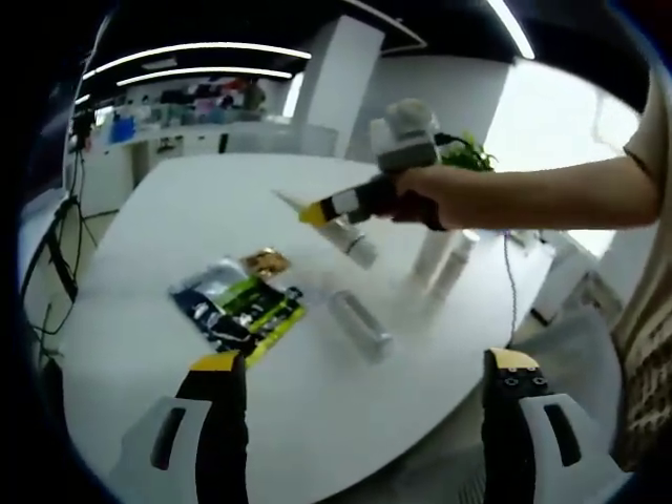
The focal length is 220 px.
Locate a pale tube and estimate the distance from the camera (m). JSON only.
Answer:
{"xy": [360, 323], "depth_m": 0.245}

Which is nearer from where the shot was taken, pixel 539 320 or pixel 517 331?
pixel 517 331

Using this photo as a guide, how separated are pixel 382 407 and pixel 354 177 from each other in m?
0.869

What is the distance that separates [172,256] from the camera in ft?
0.857

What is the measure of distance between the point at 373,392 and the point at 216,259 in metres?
0.282

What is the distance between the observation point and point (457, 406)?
197mm

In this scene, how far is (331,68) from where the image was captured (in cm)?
190.5

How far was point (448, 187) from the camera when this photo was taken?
7.28 inches

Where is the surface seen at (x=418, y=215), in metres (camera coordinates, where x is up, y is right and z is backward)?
(0.048, 0.068, -0.240)

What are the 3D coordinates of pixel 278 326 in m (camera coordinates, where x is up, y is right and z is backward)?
(-0.077, -0.090, -0.236)

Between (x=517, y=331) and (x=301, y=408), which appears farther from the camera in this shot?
(x=517, y=331)

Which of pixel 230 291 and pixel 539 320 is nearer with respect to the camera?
pixel 230 291

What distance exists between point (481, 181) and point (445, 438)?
0.258m

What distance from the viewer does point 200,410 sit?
0.415 feet

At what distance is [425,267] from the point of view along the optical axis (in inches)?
14.49

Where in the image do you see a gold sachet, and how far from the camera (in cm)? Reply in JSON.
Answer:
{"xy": [265, 260], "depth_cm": 32.2}

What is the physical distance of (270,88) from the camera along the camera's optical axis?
11.120ft

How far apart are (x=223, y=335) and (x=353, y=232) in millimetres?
197

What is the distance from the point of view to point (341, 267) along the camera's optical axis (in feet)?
1.197

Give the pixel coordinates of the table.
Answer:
(158, 242)
